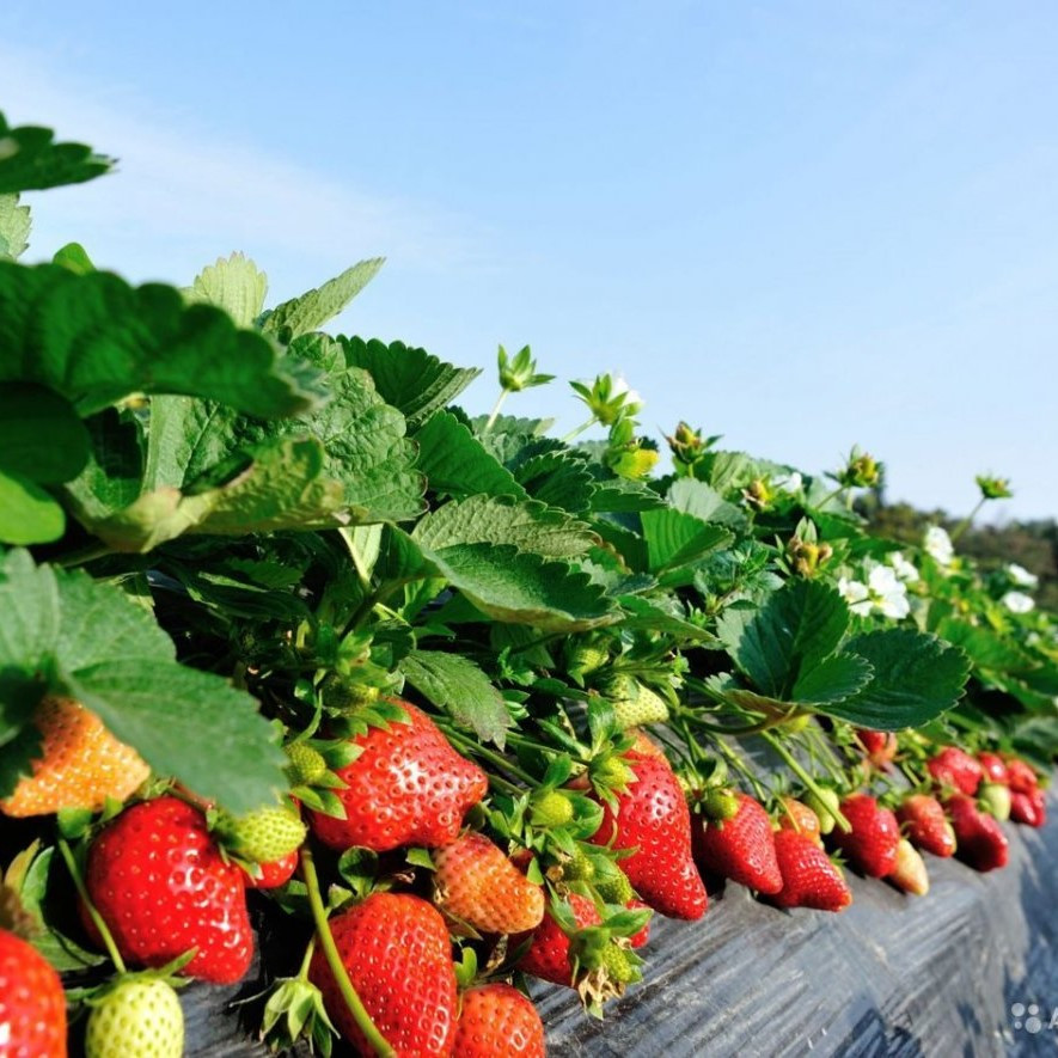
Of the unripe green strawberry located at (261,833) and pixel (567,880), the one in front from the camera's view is the unripe green strawberry located at (261,833).
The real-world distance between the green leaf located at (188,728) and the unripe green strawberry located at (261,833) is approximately 7.7 centimetres.
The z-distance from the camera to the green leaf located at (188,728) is 28.3 centimetres.
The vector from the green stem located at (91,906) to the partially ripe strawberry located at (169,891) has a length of 1.6 centimetres.
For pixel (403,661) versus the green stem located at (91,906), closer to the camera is the green stem located at (91,906).
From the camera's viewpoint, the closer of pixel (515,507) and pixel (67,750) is pixel (67,750).
